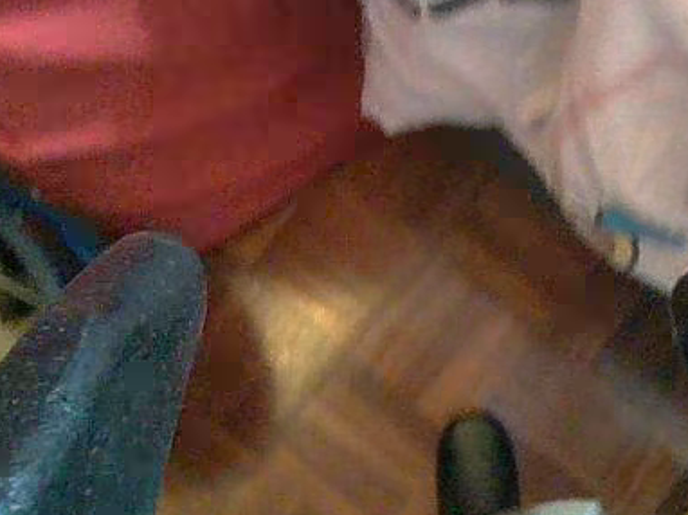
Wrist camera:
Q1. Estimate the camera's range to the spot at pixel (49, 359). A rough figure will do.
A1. 0.07 m

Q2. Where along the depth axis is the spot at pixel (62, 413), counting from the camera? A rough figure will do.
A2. 0.06 m

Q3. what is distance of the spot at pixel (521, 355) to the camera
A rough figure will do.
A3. 0.64 m

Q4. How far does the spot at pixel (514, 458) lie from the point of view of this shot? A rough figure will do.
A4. 0.63 m

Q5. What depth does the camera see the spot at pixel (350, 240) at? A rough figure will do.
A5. 0.67 m

